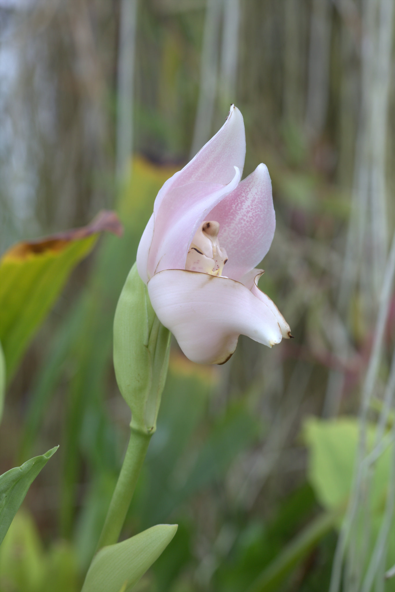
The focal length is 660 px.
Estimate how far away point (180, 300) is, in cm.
17.8
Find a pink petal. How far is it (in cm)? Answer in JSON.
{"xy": [193, 194], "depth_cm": 19.1}
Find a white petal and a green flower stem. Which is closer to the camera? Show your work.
White petal: pixel (210, 314), depth ≈ 17.7 cm
Green flower stem: pixel (125, 486), depth ≈ 19.8 cm
Depths: 17.7 < 19.8
Closer: white petal
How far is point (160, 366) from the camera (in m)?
0.200
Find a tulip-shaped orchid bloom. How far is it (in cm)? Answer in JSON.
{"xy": [213, 251], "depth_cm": 19.4}
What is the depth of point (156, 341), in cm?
19.7
